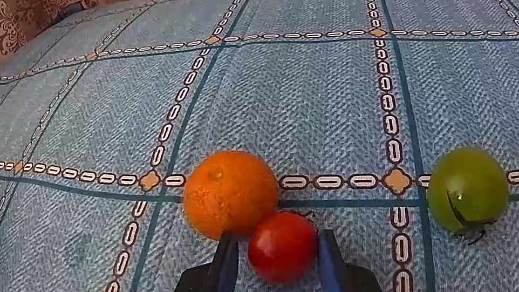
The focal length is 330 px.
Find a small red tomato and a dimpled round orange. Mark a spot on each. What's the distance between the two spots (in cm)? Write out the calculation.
Small red tomato: at (281, 249), depth ≈ 11.2 cm
Dimpled round orange: at (231, 190), depth ≈ 12.2 cm
Offset across the image ≈ 2.7 cm
Depth offset = 12.2 - 11.2 = 1.0 cm
Distance = √(offset across the image² + depth offset²) = √(2.7² + 1.0²) = 2.9 cm
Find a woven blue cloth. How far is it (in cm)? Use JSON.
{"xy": [350, 78], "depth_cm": 18.8}
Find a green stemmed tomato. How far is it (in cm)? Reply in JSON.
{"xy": [468, 190], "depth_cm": 10.6}
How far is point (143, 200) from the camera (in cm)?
16.2
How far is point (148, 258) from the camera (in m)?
0.140
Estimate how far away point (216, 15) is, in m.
0.279
